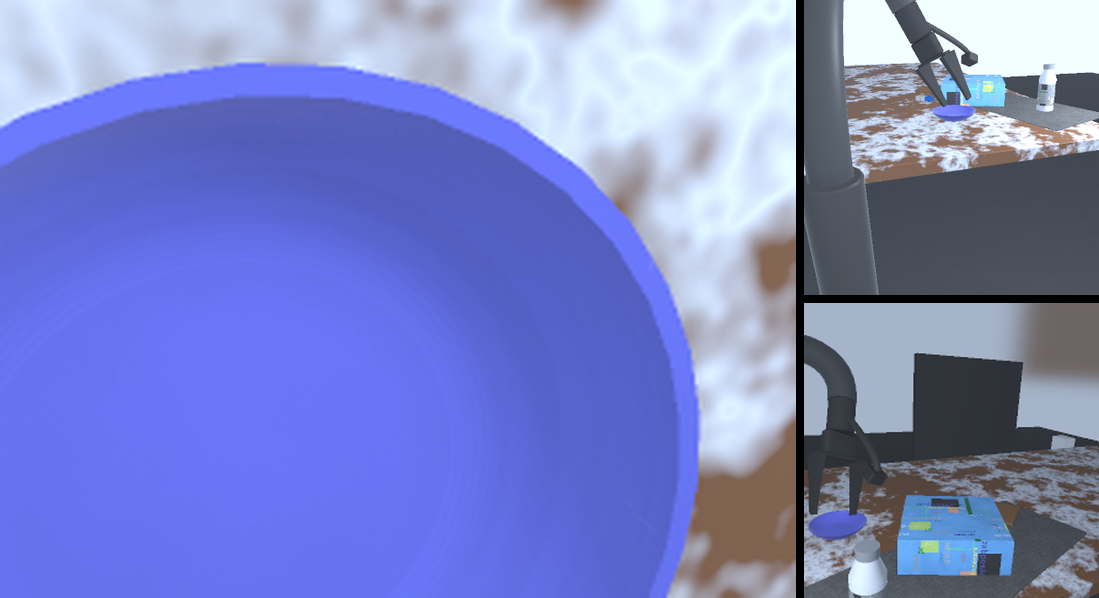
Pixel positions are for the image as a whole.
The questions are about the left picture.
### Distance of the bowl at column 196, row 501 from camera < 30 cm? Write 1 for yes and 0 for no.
1

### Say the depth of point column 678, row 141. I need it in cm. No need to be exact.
16 cm

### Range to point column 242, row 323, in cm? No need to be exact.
14 cm

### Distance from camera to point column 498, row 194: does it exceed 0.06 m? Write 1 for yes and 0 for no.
1

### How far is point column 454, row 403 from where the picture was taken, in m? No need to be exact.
0.15 m

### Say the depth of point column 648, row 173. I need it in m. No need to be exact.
0.16 m

